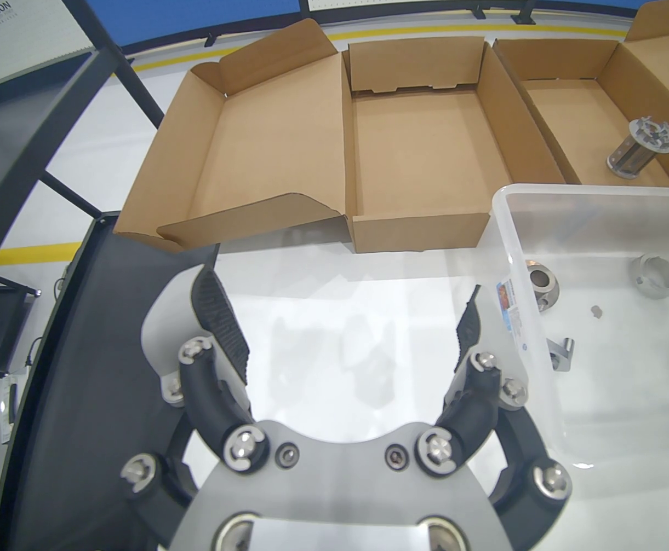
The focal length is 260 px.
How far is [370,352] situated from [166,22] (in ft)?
6.743

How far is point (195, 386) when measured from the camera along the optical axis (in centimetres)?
7.3

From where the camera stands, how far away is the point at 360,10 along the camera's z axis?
1352 millimetres

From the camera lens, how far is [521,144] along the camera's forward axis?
302 mm

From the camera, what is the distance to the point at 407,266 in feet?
0.955

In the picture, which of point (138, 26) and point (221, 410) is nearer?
point (221, 410)

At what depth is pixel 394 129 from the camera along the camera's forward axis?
0.376 metres

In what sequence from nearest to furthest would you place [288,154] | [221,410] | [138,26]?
[221,410] → [288,154] → [138,26]

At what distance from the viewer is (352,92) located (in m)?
0.414

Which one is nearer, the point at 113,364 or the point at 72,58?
the point at 72,58

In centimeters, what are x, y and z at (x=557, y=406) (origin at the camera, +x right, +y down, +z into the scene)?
(13.4, 7.9, 15.1)

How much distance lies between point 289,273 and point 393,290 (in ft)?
0.386

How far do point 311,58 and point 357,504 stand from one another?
1.585 ft

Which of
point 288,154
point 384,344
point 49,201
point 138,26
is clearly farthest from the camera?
point 138,26

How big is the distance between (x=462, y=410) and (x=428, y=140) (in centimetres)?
38.0

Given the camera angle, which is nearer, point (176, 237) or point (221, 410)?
point (221, 410)

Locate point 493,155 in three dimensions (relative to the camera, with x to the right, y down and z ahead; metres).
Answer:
(0.211, -0.159, 0.343)

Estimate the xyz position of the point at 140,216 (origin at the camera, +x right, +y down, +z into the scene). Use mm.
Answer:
(-215, -65, 278)

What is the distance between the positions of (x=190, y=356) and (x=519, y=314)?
0.198m

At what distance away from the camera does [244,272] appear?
306 mm

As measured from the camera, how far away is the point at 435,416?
0.759 ft

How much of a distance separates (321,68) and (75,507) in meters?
0.724

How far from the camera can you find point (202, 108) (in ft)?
1.231
